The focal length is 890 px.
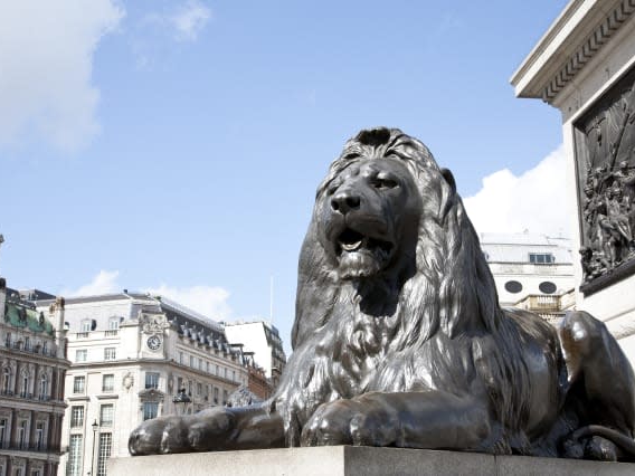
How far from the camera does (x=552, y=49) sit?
11.7 m

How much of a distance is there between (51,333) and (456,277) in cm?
7305

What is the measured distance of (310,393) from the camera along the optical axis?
4.18 meters

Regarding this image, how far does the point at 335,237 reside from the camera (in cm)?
415

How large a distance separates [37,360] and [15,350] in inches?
136

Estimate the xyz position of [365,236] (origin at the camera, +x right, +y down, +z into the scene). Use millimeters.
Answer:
(220, -8, 4114)

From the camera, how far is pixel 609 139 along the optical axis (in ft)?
35.2

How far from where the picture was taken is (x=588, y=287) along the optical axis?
35.6 ft

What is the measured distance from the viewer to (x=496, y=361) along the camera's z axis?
407 cm

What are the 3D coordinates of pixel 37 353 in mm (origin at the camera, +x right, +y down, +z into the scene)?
(-21886, 9046, 69959)

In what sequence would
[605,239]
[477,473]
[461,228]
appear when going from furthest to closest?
1. [605,239]
2. [461,228]
3. [477,473]

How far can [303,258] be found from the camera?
456cm

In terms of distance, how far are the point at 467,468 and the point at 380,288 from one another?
3.24ft

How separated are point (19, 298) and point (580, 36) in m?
71.1

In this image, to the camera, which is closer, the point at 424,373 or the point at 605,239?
the point at 424,373

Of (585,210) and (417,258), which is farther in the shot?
(585,210)

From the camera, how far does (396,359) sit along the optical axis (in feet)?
13.1

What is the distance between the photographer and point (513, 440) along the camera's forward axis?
13.5 feet

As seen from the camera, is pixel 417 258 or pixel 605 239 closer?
pixel 417 258

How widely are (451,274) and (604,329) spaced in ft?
4.54

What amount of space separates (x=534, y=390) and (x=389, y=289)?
956mm

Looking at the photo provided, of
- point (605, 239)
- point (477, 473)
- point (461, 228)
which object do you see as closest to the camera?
point (477, 473)

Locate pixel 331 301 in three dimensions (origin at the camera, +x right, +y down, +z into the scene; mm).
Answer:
(69, 313, 4406)
